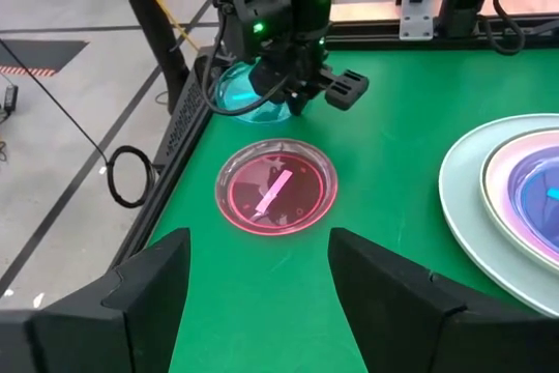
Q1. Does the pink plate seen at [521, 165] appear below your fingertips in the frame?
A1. no

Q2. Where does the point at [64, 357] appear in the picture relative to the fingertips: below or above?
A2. below

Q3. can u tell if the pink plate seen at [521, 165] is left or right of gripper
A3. right

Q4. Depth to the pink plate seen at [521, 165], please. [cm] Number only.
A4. 35.0

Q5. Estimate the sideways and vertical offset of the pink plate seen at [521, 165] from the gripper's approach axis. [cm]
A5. 29.7 right, then 4.0 down

